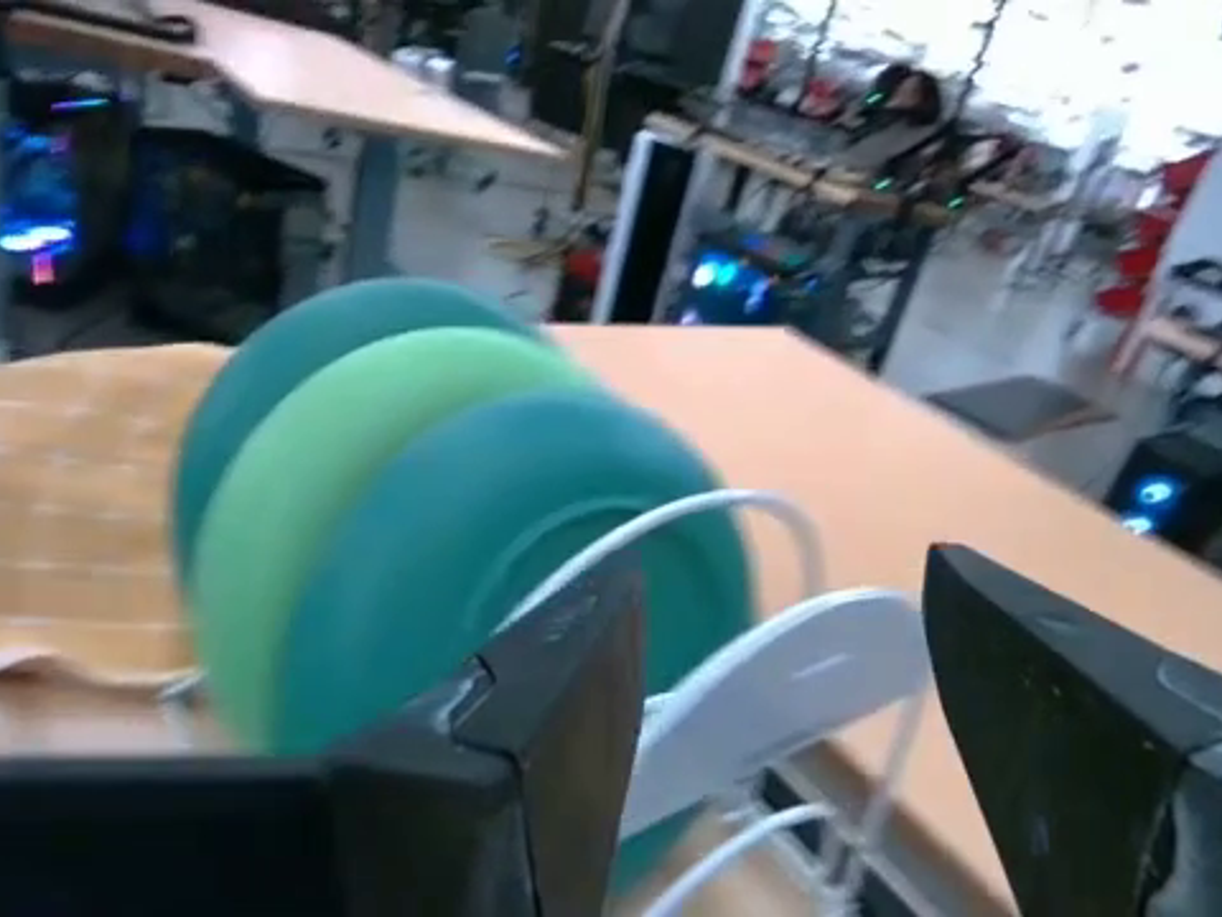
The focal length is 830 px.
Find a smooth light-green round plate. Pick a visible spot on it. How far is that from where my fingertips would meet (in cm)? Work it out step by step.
Where the fingertips would meet: at (782, 597), depth ≈ 10.9 cm
Smooth light-green round plate: at (423, 373), depth ≈ 36.4 cm
Forward = object depth − fingertip depth = 36.4 − 10.9 = 25.5 cm
Right of the fingertips ≈ -13.2 cm
Down from the fingertips ≈ -5.5 cm
Total distance = √(forward² + right² + down²) = √(25.5² + (-13.2)² + (-5.5)²) = 29.2 cm
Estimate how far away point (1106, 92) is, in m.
4.737
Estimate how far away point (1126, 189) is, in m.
4.858
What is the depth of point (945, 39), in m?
4.334
